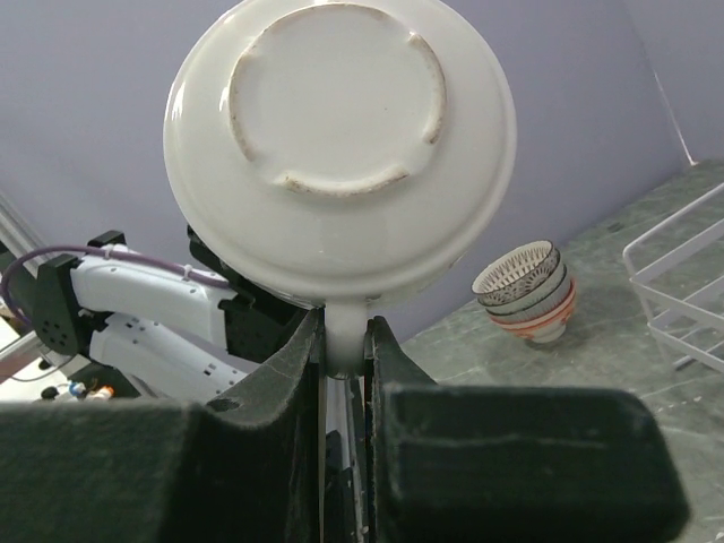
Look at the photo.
From this vantage point, how far off is pixel (174, 339)? No need to be exact. Say it as you would aloud. Answer: Forty-nine centimetres.
camera to pixel (402, 181) distance pls
No need to be exact. Say it as you would aloud. Answer: Eleven centimetres.
Which one's nearer, pixel (550, 320) or pixel (661, 210)? Answer: Pixel (550, 320).
What's the z-distance of pixel (86, 24) from the camera? No need to be exact. Say it as you would aloud. Answer: Sixty-two centimetres.
distance camera pixel (341, 61)
No need to be exact. Say it as you would aloud. Answer: Twelve centimetres.
Is pixel (154, 313) nearer than 20 centimetres to the camera or not? True or false? Answer: False.
Can you estimate how far pixel (550, 320) is from pixel (154, 313)? No need to be exact. Say it as you would aloud. Answer: Forty-four centimetres.
